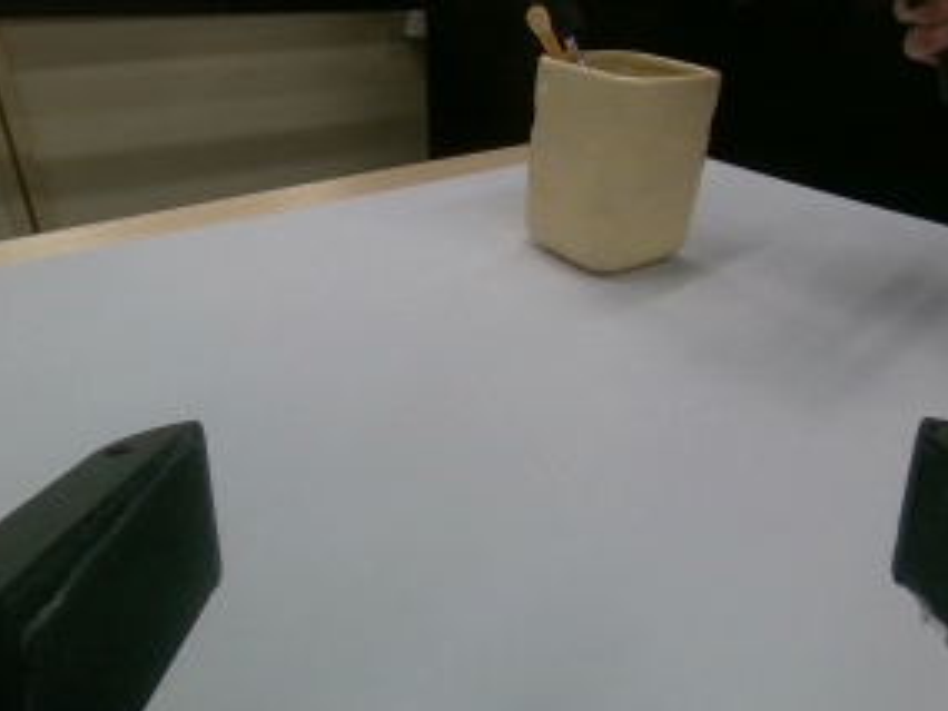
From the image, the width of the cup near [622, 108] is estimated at 98 mm.
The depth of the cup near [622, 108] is 371 mm.
